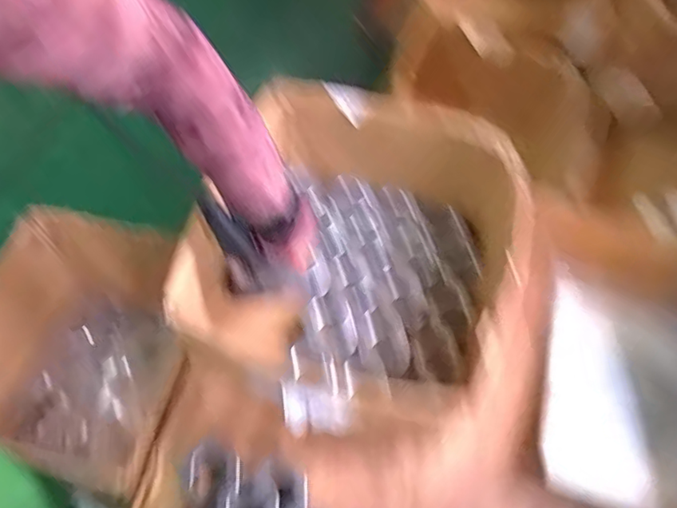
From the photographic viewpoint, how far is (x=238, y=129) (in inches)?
17.45

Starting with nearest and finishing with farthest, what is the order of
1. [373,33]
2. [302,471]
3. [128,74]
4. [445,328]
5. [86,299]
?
1. [128,74]
2. [302,471]
3. [445,328]
4. [86,299]
5. [373,33]

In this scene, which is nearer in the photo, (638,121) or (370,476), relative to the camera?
(370,476)

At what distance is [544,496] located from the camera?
2.045 ft

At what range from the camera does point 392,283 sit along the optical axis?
71.9cm

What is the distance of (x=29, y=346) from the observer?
2.860 feet

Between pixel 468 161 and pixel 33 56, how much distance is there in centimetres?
49.6

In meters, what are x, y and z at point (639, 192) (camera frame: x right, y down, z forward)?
(0.557, -0.114, 1.066)

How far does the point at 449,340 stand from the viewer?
0.690 m

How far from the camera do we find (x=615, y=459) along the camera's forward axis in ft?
2.208

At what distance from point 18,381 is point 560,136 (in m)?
0.938

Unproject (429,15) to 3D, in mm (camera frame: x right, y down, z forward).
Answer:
(164, -428, 1035)

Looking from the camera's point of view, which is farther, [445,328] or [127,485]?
[445,328]

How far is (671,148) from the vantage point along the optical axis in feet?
3.400

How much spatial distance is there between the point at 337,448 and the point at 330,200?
1.032 feet

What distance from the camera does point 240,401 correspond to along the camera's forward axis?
2.176ft

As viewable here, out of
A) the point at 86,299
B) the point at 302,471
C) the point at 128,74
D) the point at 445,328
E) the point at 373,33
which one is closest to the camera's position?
the point at 128,74

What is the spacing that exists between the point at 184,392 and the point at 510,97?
29.20 inches

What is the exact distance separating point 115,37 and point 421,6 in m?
0.841

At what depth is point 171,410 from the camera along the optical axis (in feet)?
2.173

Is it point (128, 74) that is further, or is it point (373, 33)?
point (373, 33)

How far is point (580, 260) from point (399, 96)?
1.208 ft

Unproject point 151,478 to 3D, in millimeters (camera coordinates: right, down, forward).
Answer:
(-206, 247, 633)
